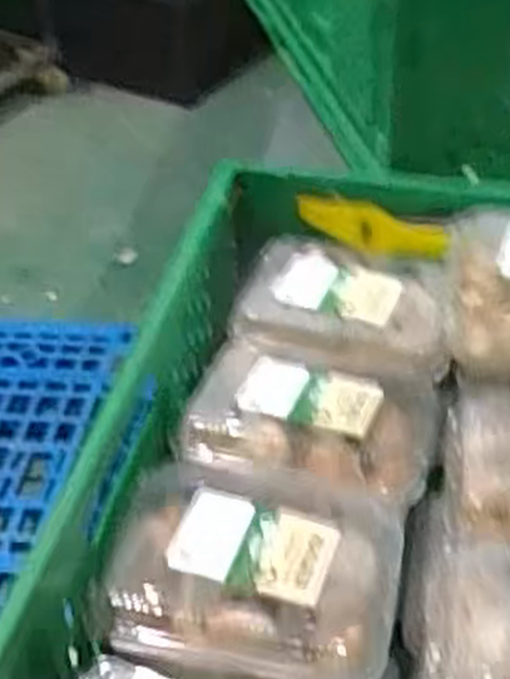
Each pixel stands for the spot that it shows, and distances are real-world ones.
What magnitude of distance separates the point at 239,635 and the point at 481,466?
201 millimetres

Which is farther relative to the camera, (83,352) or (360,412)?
(83,352)

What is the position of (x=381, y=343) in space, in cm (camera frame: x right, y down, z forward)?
(9.7, 0.3, 74.0)

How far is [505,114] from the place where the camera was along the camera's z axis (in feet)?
2.656

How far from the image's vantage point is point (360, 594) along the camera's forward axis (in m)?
0.584

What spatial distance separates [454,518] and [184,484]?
176mm

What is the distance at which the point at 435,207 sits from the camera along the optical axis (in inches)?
31.67

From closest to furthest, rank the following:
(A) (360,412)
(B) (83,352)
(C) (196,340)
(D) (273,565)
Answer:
(D) (273,565) < (A) (360,412) < (C) (196,340) < (B) (83,352)

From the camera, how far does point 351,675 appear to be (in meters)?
0.551

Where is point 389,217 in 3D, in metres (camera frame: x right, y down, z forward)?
(0.113, -0.104, 0.813)

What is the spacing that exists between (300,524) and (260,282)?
24.4 centimetres

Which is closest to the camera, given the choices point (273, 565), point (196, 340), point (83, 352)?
point (273, 565)

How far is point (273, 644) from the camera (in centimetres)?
55.4

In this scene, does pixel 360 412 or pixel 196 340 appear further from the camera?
pixel 196 340

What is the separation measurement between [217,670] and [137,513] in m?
0.112

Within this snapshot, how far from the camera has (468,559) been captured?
0.599 m

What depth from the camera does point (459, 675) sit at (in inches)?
21.00

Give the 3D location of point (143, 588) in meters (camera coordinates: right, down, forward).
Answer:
(-0.064, 0.143, 0.577)

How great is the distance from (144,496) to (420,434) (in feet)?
0.677

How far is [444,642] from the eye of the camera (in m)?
0.551

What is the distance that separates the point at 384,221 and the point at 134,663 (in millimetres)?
417

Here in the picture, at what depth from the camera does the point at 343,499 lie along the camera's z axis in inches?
24.76

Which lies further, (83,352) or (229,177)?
(83,352)
